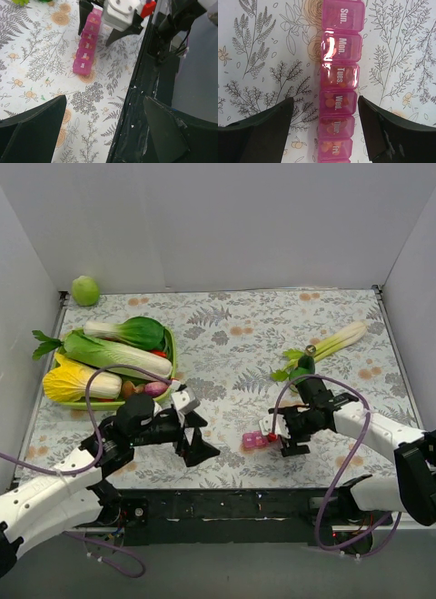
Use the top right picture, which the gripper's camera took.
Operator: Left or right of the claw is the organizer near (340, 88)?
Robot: right
